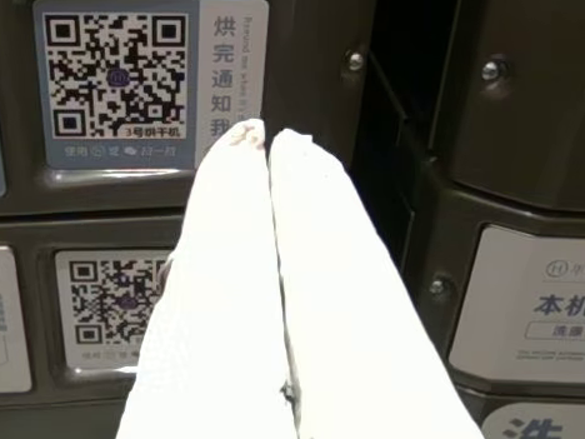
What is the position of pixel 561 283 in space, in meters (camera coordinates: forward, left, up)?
(0.458, -0.142, -0.034)

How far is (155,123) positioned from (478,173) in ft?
0.552

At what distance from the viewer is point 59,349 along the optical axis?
17.30 inches

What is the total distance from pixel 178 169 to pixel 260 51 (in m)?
0.069

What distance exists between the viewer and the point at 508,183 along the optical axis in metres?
0.426

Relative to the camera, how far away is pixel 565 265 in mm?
450

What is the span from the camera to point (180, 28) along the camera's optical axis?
0.344 metres

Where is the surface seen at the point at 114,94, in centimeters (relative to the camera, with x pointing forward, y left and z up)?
(35.6, 7.9, 5.6)

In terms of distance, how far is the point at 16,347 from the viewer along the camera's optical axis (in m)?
0.430

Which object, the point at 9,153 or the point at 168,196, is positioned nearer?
the point at 9,153

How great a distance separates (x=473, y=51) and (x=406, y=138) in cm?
7.2

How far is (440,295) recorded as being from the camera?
0.480m

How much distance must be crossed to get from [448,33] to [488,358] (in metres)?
0.190

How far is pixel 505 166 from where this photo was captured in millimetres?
423

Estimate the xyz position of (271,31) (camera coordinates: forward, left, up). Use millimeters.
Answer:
(355, 10, 81)

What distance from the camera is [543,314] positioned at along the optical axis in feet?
1.540

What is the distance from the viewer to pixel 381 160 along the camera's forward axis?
48.8 centimetres

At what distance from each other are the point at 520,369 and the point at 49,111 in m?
0.307

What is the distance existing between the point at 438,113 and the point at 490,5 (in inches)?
2.67
